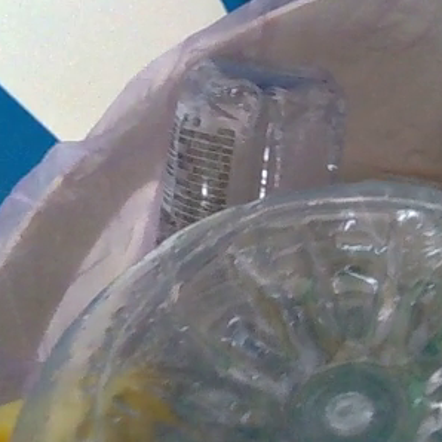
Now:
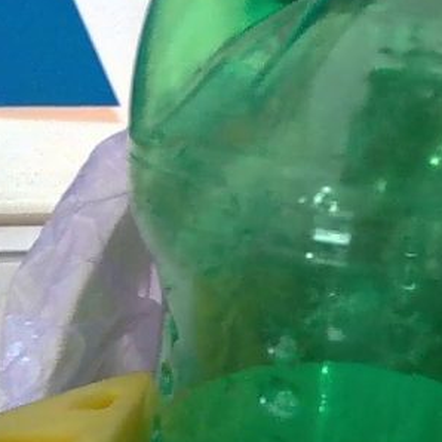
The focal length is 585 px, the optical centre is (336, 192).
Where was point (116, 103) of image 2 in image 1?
hidden
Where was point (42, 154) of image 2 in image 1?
hidden
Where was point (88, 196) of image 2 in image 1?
out of view
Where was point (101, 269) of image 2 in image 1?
out of view
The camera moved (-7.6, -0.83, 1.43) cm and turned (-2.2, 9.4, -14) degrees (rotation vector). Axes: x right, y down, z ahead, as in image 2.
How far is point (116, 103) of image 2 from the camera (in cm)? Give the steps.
Match in image 1: hidden, so can't triangulate
Estimated depth: about 33.4 cm
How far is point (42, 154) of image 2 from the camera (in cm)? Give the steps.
Match in image 1: hidden, so can't triangulate
Estimated depth: about 37.5 cm
